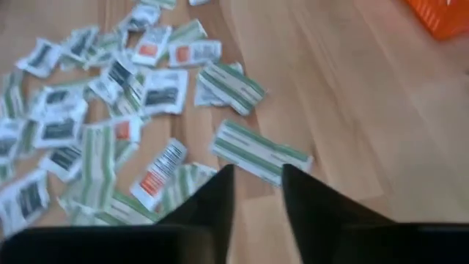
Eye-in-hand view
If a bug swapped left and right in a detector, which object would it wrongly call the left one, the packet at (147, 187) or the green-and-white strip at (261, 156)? the green-and-white strip
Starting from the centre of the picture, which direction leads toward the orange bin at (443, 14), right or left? right
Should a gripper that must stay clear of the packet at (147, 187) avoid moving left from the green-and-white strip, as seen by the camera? yes
